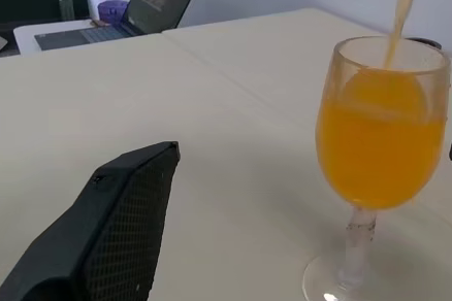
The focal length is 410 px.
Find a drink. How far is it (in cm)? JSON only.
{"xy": [379, 138], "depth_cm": 18.2}
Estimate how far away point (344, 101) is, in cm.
18.8
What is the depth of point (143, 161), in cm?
8.3
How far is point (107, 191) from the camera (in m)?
0.07
